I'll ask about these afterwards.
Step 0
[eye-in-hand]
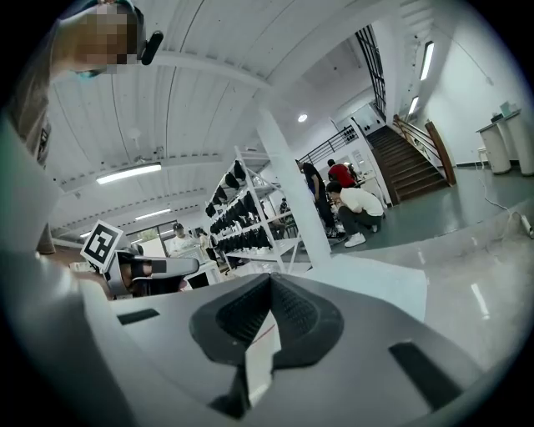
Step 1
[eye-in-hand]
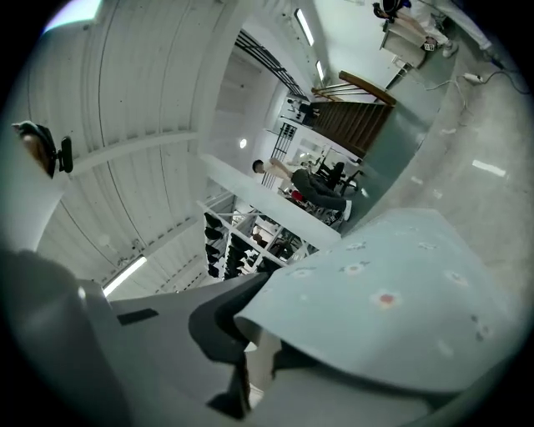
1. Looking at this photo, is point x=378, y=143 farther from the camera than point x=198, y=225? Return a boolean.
false
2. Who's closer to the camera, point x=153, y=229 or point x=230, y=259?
point x=230, y=259
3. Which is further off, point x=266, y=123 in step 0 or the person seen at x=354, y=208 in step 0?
point x=266, y=123 in step 0
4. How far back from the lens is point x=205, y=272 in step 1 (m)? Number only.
4.8
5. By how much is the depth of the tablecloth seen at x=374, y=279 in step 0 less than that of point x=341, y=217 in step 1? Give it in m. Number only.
1.4
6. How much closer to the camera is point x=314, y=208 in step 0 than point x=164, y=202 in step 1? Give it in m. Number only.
0.3
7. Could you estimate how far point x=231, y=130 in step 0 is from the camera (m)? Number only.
2.2
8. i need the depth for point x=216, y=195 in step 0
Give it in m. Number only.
2.1
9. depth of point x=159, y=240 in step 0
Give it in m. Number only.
4.6
